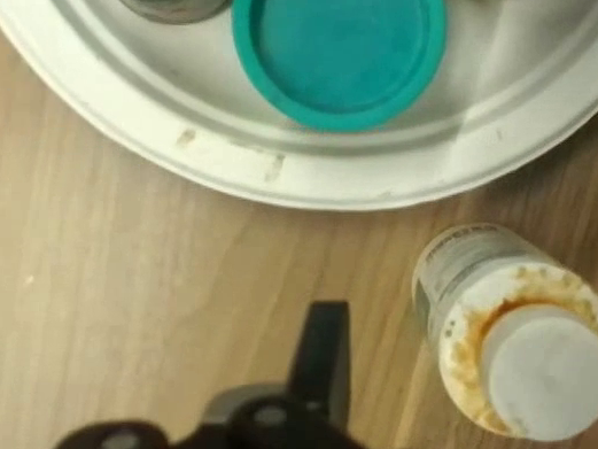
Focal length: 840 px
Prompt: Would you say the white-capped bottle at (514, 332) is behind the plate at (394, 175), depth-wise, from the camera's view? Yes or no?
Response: no

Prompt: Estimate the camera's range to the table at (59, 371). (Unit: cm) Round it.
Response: About 27 cm from the camera.

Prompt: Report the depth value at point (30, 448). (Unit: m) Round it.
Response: About 0.28 m.

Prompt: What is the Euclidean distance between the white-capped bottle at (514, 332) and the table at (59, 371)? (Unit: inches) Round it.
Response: Estimated: 6 in.

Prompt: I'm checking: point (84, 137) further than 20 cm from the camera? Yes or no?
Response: yes

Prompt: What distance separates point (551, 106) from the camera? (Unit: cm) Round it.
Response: 23 cm, roughly.

